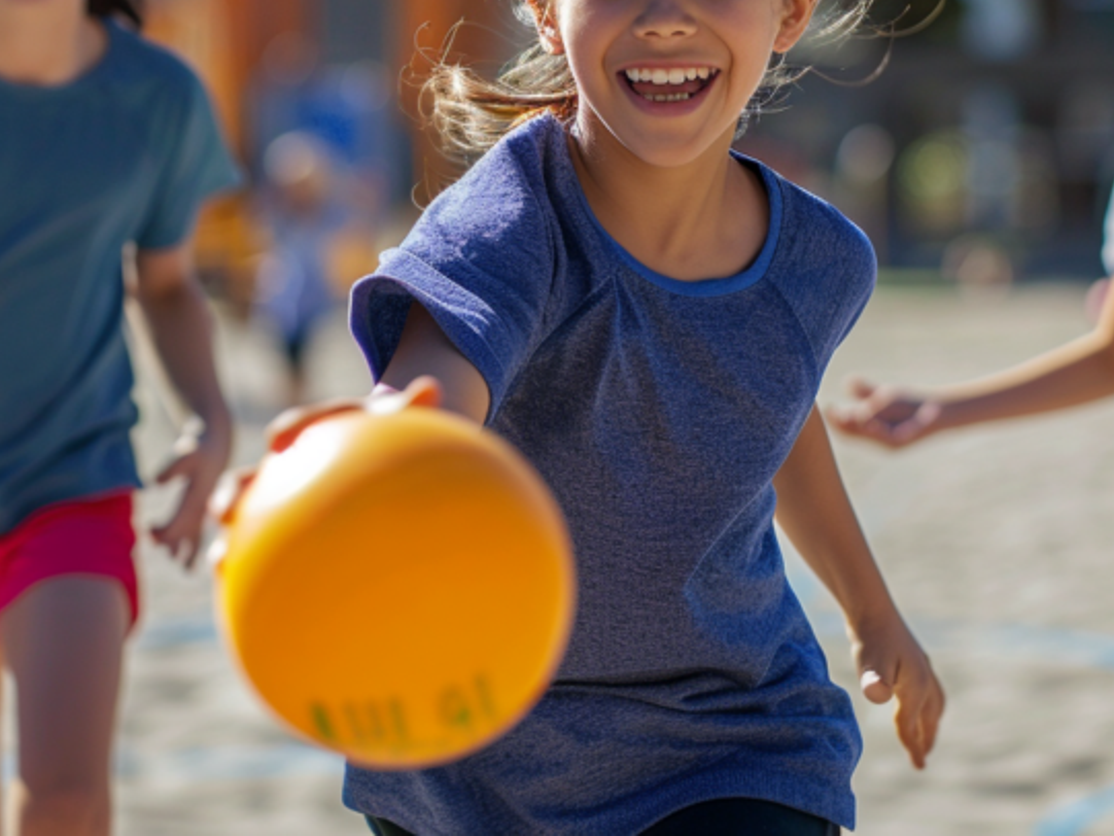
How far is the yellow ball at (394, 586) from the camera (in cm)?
140.0
